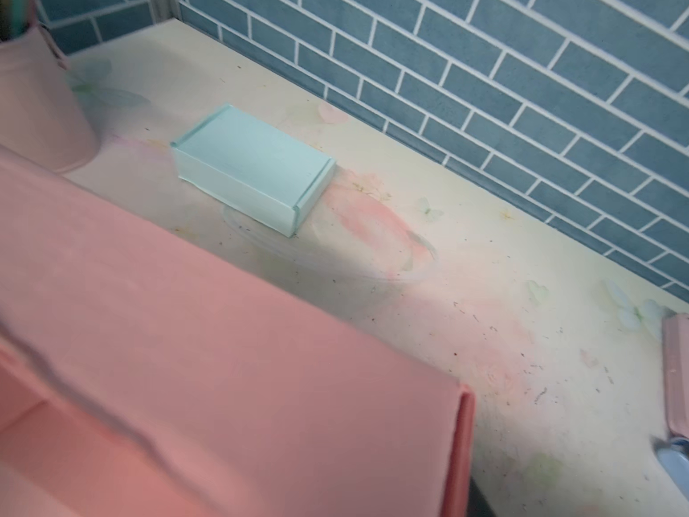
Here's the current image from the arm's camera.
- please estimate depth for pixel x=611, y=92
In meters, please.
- Roughly 0.375m.
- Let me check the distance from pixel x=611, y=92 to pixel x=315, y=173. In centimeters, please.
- Roughly 40.8cm.
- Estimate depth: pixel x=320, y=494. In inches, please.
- Roughly 2.7in.
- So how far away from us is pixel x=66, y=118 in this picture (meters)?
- Roughly 0.344m.
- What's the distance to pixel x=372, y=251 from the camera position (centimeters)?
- Roughly 39.0cm.
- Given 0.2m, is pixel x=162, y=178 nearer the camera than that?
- Nope.
